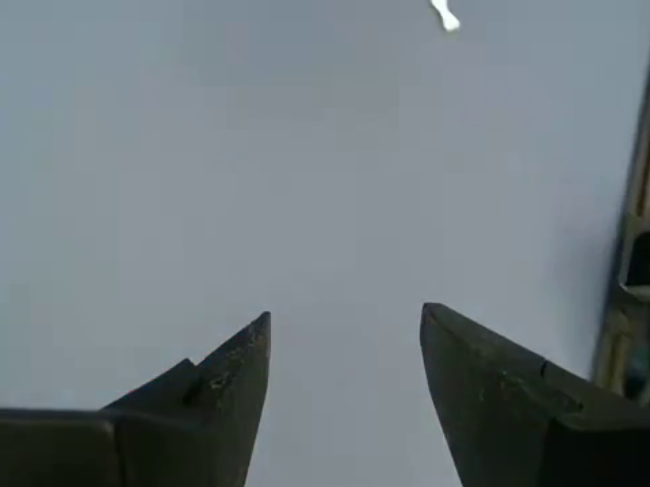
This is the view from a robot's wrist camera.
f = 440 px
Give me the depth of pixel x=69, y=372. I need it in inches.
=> 7.7
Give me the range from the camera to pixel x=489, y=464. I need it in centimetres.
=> 7.6
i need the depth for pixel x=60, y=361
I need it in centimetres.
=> 19.5
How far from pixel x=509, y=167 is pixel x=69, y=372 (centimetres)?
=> 27.8
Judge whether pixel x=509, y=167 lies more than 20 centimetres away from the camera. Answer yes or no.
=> yes
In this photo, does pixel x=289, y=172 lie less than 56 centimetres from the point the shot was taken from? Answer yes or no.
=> yes
